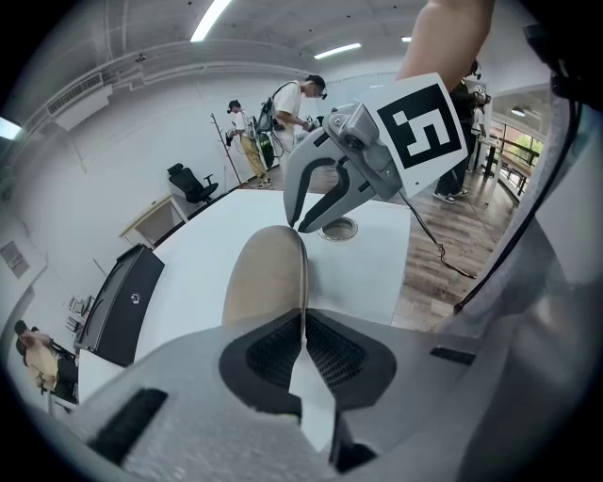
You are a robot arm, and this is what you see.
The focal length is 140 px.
Question: is the point at (320, 314) nearer to camera compared to the point at (224, 169)
Answer: yes

Question: Depth of the point at (207, 158) from the viewer? Give it in mm. Digits only.
Answer: 2453

Question: Which of the point at (171, 204) and the point at (379, 120) is at the front, depth-wise?
Answer: point at (379, 120)

Question: Is the camera more than 210 millimetres away from the point at (399, 174)?
Answer: no

Question: Guess how far the point at (196, 322) is from the lens. Give it in mm. Digits only.
Answer: 154

Question: I want to know how far the point at (171, 204) is from the point at (196, 322). Give it in mm. Digits only.
Answer: 3276

Question: Measure the point at (320, 314) to the point at (224, 169), straight line. Give it in mm. Digits only.
Answer: 3627

